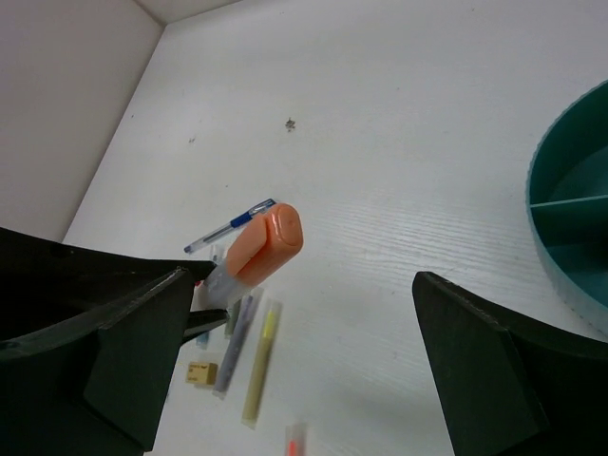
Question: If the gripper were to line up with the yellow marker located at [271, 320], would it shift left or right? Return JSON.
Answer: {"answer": "left"}

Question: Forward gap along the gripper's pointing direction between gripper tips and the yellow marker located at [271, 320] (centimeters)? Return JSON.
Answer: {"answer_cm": 9.3}

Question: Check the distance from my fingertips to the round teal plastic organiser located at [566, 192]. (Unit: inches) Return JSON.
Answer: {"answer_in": 8.4}

